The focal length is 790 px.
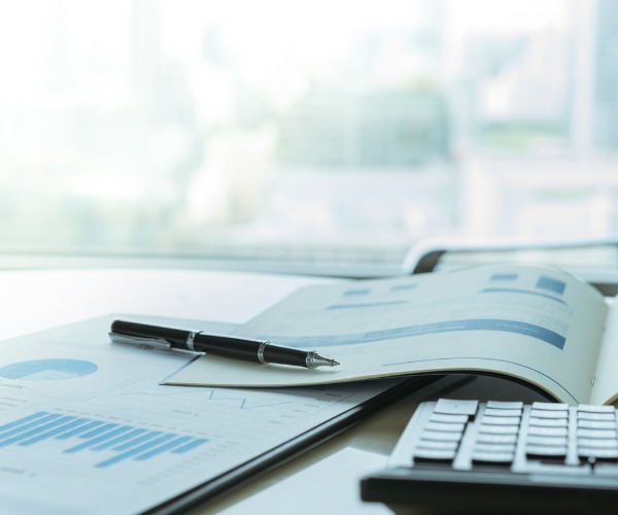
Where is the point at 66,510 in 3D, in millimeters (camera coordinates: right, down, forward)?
(-85, 88, 275)

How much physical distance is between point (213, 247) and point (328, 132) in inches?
346

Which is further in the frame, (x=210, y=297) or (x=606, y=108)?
(x=606, y=108)

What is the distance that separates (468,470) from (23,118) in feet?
26.3

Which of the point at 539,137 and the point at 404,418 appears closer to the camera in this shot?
the point at 404,418

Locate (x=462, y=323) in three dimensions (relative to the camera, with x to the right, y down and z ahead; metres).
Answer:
(0.09, 0.04, 0.48)

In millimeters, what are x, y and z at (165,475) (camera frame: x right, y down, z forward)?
(-55, 84, 303)

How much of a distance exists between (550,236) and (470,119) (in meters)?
8.07

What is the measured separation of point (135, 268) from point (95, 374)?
1.55 feet

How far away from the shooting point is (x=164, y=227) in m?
10.7

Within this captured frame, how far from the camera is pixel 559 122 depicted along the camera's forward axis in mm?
7684

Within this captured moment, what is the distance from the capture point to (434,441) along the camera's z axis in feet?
1.03

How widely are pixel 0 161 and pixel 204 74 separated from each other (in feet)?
9.94

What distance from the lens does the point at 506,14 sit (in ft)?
24.3

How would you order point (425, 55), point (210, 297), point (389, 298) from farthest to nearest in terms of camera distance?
point (425, 55) → point (210, 297) → point (389, 298)

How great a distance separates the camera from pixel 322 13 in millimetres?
8766

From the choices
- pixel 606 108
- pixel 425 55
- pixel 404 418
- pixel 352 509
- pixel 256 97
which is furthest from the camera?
pixel 256 97

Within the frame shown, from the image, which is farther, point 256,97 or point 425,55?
point 256,97

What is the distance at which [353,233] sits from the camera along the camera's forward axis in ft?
30.6

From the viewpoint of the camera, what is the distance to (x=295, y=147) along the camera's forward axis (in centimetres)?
1031

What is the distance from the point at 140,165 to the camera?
32.2 feet

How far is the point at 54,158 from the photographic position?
9.15 metres

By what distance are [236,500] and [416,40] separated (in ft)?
27.0
